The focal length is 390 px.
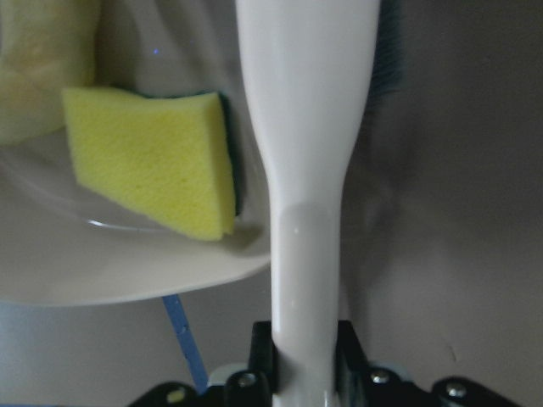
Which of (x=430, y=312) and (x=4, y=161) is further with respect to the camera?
(x=4, y=161)

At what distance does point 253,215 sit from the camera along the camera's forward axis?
0.180 m

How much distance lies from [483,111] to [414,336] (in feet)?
0.349

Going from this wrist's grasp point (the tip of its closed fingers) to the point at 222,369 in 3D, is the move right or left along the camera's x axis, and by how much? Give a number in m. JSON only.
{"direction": "left", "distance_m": 0.029}

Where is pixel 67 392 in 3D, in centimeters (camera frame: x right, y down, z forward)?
(-14.0, 12.8, 26.1)

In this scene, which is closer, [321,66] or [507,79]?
[321,66]

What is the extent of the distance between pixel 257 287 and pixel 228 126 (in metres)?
0.081

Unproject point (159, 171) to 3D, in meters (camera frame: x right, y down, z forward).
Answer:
(-0.046, -0.011, 0.153)

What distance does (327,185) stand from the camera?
123 millimetres

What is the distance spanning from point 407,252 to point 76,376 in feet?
0.731

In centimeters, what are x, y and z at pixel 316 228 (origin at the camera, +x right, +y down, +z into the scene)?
(1.3, 0.9, 12.4)

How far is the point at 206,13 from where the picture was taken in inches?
5.98

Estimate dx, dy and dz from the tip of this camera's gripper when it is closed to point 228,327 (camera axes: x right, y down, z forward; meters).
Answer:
(-0.036, 0.008, 0.050)

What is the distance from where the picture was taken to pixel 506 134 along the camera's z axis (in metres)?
0.145

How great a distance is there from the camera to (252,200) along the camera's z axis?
177 millimetres

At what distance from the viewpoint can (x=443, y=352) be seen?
186 millimetres

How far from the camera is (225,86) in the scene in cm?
16.1

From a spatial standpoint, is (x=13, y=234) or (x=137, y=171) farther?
(x=13, y=234)

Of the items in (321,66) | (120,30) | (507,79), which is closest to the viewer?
(321,66)

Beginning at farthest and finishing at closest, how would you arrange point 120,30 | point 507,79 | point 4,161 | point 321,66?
point 4,161 → point 120,30 → point 507,79 → point 321,66

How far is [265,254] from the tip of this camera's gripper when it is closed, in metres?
0.045

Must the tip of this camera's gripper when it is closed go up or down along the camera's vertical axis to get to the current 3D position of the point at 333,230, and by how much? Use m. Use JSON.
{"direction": "up", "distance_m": 0.050}

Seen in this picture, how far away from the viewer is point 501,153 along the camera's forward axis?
14.8 cm

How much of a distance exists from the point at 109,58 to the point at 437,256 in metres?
0.165

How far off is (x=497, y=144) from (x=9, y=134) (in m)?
0.205

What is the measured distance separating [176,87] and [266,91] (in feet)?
0.208

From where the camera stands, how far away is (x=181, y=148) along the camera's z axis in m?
0.148
